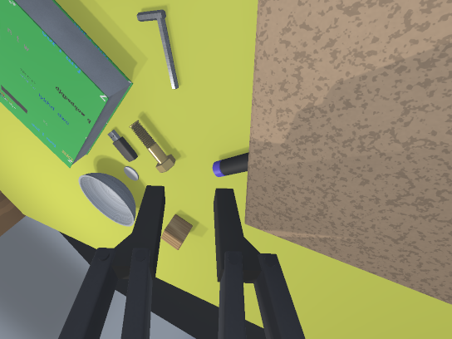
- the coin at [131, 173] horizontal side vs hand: left
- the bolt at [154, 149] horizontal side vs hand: left
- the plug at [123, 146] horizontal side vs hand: left
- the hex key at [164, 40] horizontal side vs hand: left
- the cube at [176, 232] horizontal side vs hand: left
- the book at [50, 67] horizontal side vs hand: left
